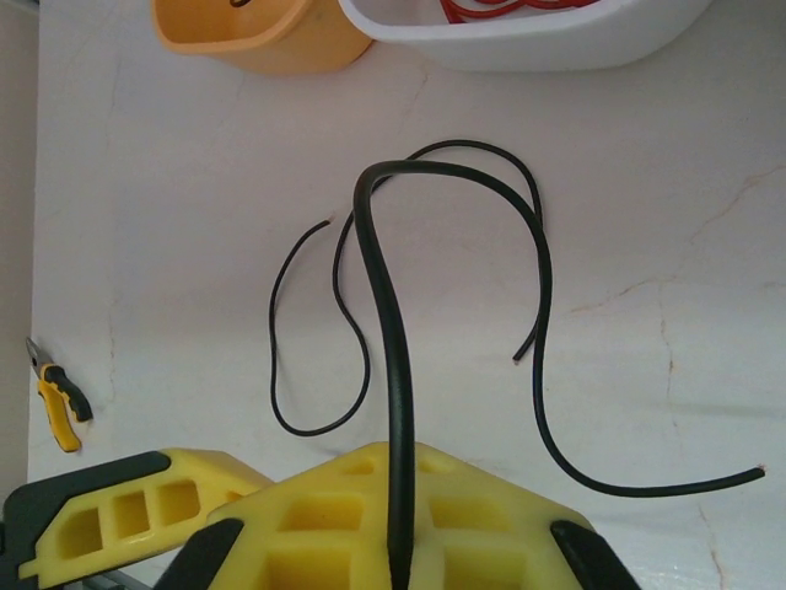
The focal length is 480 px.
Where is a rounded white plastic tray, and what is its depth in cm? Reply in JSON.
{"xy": [607, 33], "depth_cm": 16.5}
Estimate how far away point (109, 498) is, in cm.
13.0
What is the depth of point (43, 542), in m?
0.122
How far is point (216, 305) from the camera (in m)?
0.364
